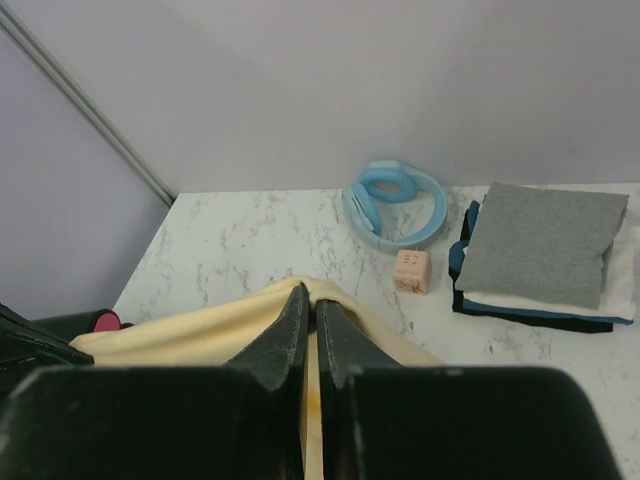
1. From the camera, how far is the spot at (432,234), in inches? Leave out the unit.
28.3
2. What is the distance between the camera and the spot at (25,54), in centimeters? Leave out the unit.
77.4
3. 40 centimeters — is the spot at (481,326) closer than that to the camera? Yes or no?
No
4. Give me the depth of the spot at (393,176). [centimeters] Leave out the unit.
76.7
